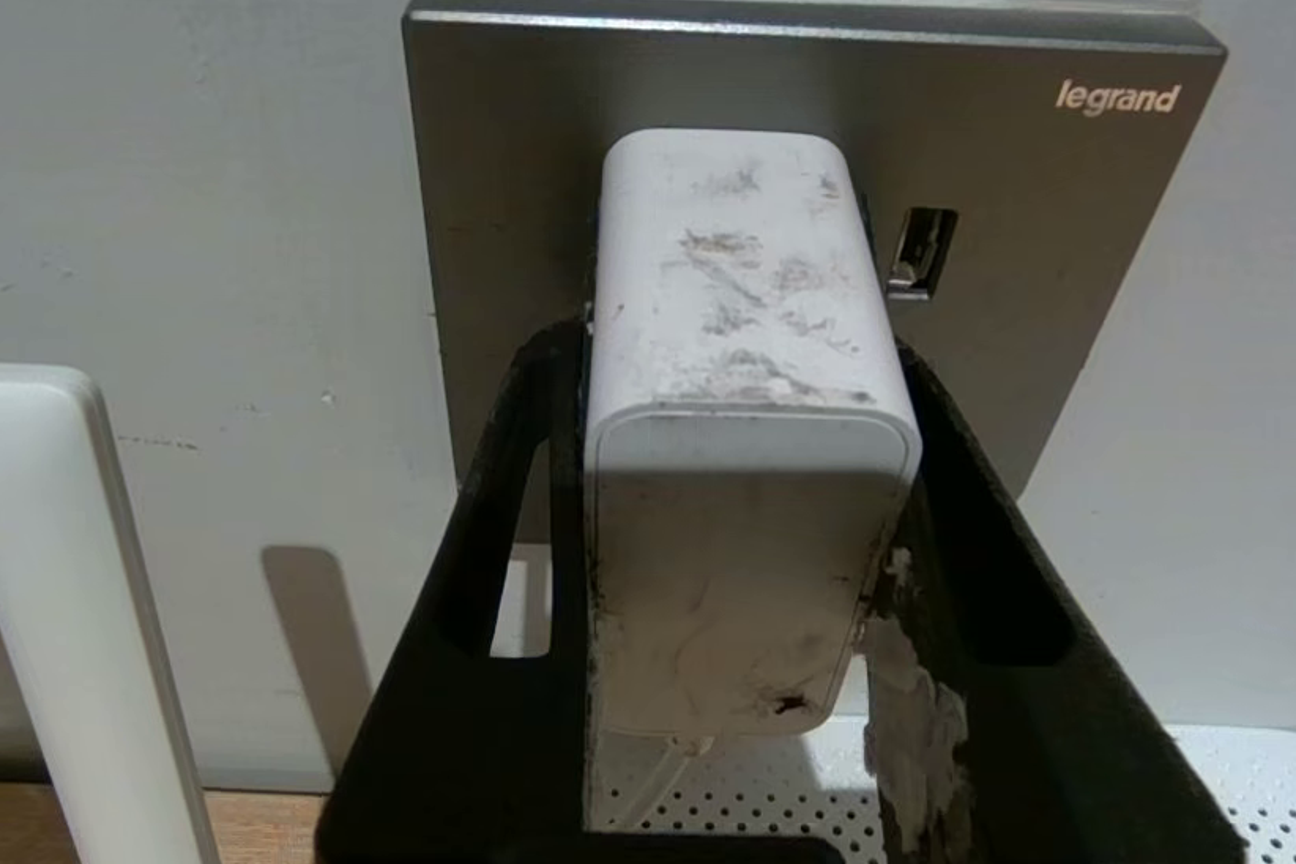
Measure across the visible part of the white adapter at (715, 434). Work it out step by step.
Actual span: about 2.9 cm
Opposite edges: (587, 426), (919, 447)
Apparent span = sqrt((919 - 587)^2 + (447 - 426)^2) = 333 px
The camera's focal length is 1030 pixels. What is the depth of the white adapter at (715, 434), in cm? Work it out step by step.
Distance = focal length * actual span / apparent span = 1030 * 2.9 / 333 = 9.0 cm
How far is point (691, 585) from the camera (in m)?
0.103
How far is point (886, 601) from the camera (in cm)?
10.0
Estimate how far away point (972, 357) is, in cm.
13.4
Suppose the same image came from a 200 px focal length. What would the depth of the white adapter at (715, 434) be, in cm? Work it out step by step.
Distance = focal length * actual span / apparent span = 200 * 2.9 / 333 = 1.7 cm
